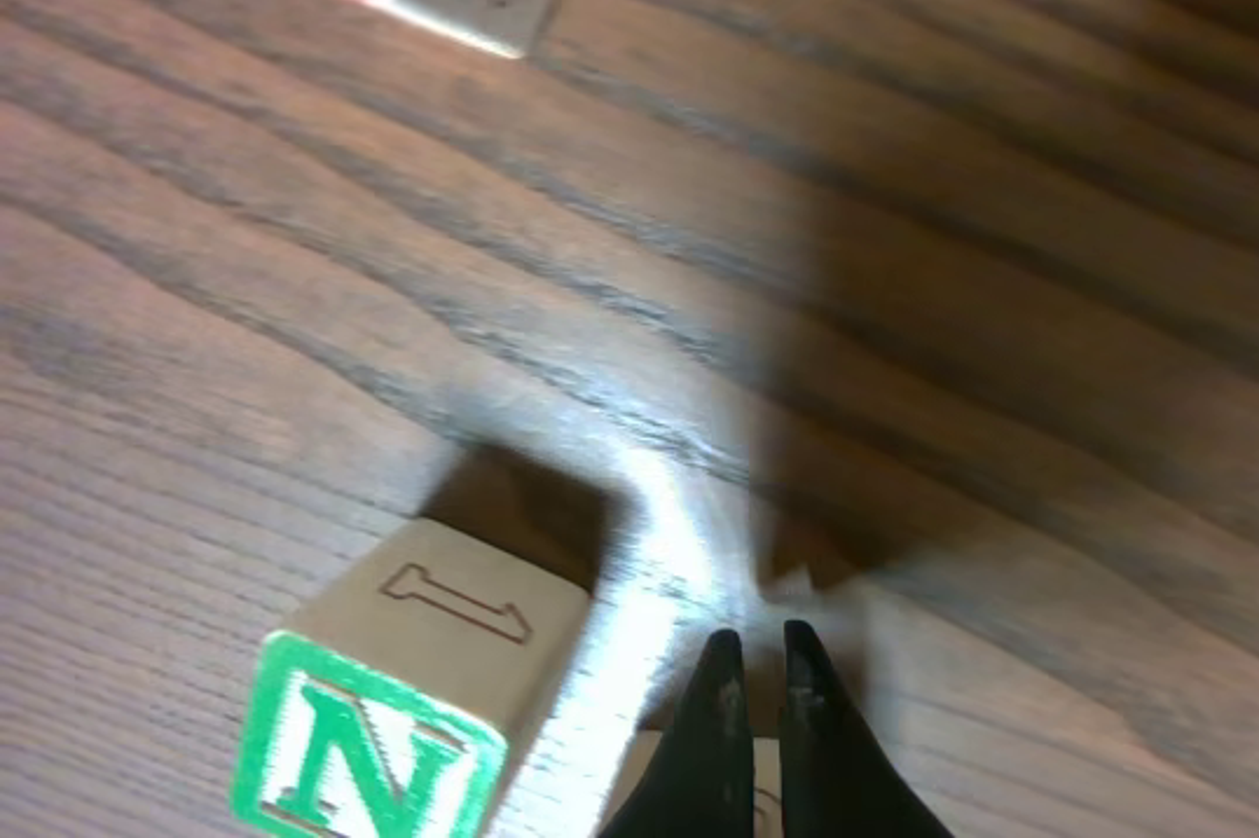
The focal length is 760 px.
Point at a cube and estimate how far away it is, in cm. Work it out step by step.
Pixel: (413, 665)
Endpoints: (268, 641), (520, 748)
Span in pixels = √((520 - 268)² + (748 - 641)²) = 274 px
Physical span ≈ 3.0 cm
Depth = focal length × physical span / span in pixels = 760 × 3.0 / 274 = 8.3 cm
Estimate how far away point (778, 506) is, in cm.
10.4
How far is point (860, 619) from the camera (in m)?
0.11
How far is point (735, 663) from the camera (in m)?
0.09
